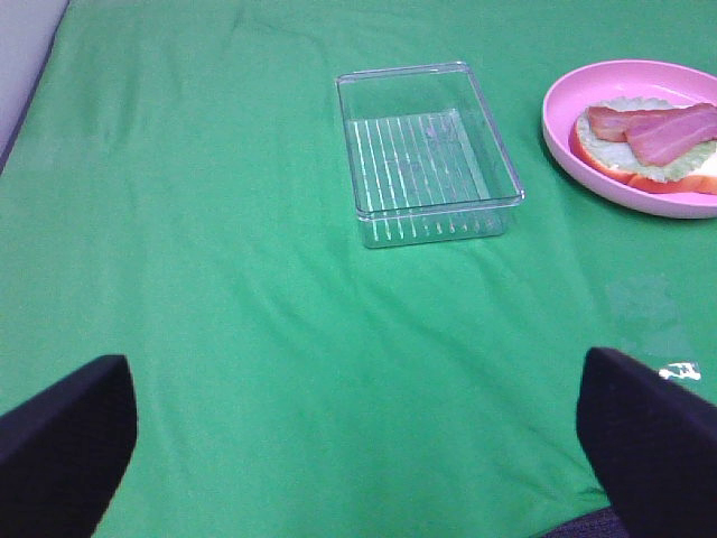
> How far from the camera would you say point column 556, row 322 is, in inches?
I'd estimate 16.3 in.
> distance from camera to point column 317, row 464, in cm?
It's 35.2 cm away.
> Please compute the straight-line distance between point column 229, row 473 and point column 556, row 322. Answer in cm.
Just about 25.3 cm.
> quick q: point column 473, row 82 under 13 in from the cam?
nope
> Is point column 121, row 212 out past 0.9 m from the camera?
nope
